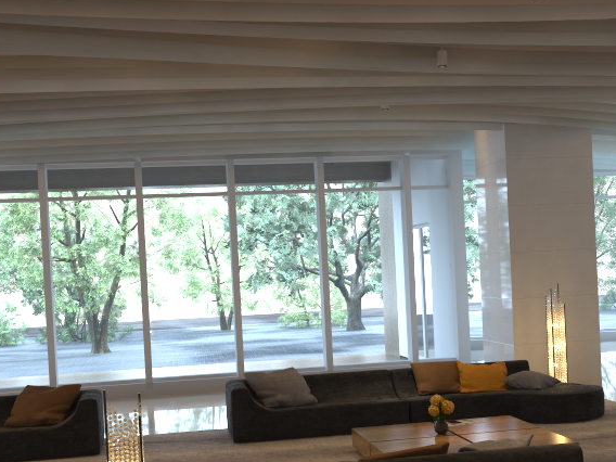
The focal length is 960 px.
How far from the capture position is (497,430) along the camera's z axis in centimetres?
858

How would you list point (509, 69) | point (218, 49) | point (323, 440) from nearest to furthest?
1. point (218, 49)
2. point (509, 69)
3. point (323, 440)

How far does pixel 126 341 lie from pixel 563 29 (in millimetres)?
8920

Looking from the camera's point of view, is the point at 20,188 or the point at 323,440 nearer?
the point at 323,440

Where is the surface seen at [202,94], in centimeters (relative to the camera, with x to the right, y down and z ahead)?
(-110, -141, 1022)

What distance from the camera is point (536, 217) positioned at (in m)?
12.9

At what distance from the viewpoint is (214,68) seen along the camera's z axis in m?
9.05

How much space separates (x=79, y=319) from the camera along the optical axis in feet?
47.5

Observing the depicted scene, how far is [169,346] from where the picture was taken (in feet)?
48.1

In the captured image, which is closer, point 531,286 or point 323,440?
point 323,440

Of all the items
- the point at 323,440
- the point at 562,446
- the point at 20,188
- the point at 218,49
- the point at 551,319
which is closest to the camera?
the point at 562,446

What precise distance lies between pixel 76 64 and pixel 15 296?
21.4 feet

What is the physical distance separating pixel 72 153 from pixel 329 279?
4.28 metres

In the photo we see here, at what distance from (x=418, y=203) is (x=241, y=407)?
648 cm

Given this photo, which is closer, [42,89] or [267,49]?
[267,49]

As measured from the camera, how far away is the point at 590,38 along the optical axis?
7938 millimetres

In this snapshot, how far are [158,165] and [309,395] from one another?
220 inches

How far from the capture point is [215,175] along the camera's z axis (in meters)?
14.9

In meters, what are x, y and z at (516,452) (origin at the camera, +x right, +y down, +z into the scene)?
(1.29, 1.37, 5.82)

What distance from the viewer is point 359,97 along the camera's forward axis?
1026cm

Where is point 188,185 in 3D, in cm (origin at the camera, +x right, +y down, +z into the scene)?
(-182, -68, 1483)

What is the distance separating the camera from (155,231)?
48.3ft

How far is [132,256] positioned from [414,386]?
5641 mm
